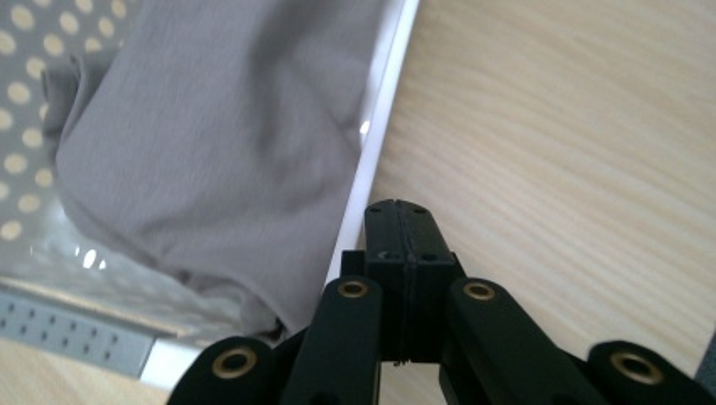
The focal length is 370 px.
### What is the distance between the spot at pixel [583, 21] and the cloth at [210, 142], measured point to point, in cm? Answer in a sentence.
The Euclidean distance from the spot at pixel [583, 21] to the cloth at [210, 142] measures 24.1 centimeters.

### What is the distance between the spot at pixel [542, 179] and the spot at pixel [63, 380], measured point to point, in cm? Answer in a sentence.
The Euclidean distance from the spot at pixel [542, 179] to the spot at pixel [63, 380] measures 25.0 centimeters.

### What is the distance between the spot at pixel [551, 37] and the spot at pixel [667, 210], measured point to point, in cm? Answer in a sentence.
The Euclidean distance from the spot at pixel [551, 37] to the spot at pixel [667, 210] measures 12.2 centimeters.

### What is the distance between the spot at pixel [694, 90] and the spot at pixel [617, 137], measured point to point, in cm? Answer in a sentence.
The Euclidean distance from the spot at pixel [694, 90] to the spot at pixel [617, 137] measures 6.2 centimeters.

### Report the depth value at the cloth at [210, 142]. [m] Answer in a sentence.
The distance between the lens and the cloth at [210, 142] is 0.174 meters.

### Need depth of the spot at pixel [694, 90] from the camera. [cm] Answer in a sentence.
From the lens, the spot at pixel [694, 90] is about 21.5 centimeters away.

